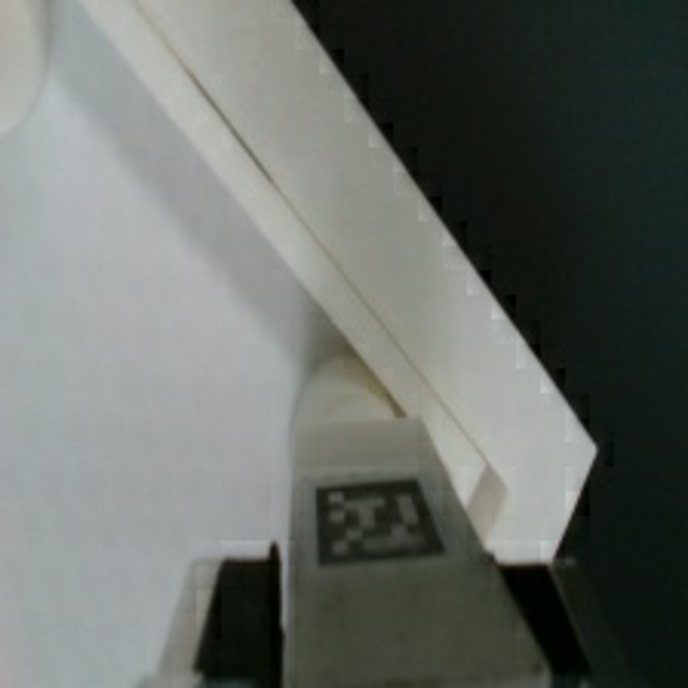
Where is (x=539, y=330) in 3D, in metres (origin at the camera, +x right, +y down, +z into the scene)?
(0.062, -0.002, 0.159)

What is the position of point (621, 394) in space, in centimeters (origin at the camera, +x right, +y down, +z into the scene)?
(9.4, 1.1, 16.8)

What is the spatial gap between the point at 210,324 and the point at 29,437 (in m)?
0.053

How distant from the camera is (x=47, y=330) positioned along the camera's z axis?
0.436ft

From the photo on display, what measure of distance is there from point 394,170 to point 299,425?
0.050m

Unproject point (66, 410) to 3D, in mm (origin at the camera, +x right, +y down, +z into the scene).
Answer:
(-79, 11, 136)

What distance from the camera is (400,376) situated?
4.86 inches

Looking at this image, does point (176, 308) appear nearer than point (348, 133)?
No

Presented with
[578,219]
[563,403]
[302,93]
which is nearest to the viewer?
[302,93]

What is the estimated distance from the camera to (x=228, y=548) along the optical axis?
15.0 cm

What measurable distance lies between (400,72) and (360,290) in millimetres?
45

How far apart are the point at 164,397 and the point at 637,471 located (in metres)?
0.160

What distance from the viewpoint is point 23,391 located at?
0.134 meters

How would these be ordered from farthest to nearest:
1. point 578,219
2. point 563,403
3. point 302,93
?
point 578,219, point 563,403, point 302,93

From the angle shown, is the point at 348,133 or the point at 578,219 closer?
the point at 348,133

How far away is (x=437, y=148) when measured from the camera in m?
0.145

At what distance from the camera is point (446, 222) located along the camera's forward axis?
0.489 feet

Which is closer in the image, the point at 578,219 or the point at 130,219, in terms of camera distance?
the point at 130,219

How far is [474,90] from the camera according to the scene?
145mm

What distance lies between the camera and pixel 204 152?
109 millimetres

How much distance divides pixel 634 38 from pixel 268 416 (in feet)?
0.430

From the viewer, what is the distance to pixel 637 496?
0.573 ft

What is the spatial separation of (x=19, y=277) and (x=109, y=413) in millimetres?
30
